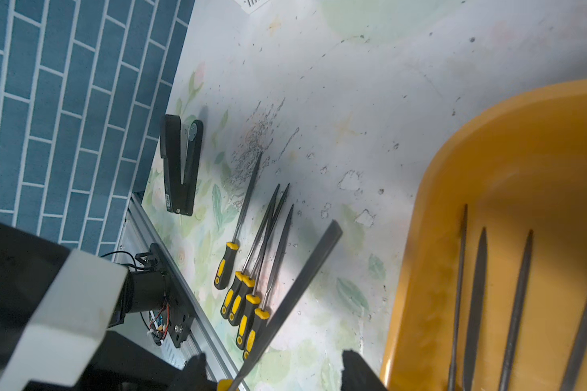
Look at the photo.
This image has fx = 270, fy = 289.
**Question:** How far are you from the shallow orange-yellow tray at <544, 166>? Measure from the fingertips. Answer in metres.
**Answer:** about 0.184 metres

